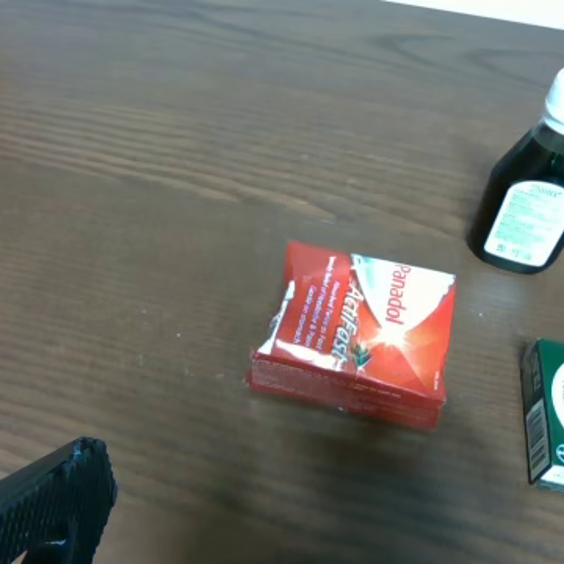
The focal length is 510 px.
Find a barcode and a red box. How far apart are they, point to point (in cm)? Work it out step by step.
Barcode: at (536, 414), depth ≈ 22.4 cm
Red box: at (353, 353), depth ≈ 21.7 cm
Difference in the image plane ≈ 8.6 cm
Depth difference = 22.4 − 21.7 = 0.7 cm
Distance = √(difference in the image plane² + depth difference²) = √(8.6² + 0.7²) = 8.6 cm
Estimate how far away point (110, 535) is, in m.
0.19
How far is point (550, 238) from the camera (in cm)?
27.4
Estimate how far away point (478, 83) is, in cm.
44.2
